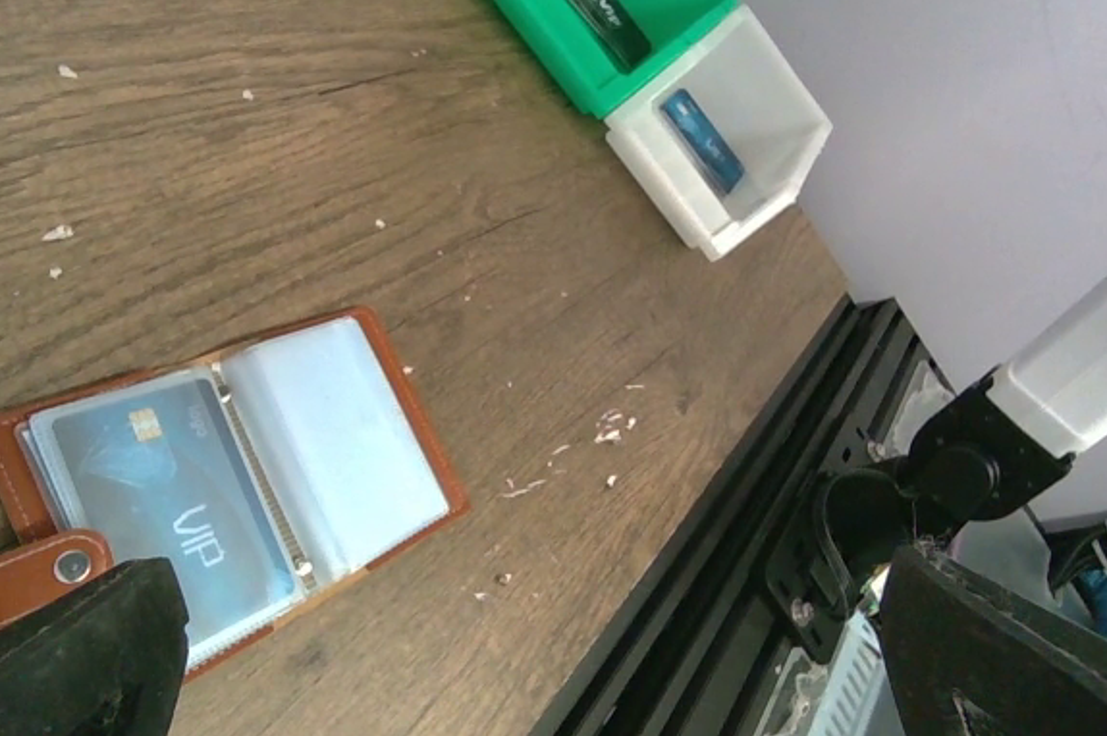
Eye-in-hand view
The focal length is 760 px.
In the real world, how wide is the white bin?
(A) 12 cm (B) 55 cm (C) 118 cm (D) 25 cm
A

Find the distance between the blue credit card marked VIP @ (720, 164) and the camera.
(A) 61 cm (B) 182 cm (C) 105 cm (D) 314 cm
A

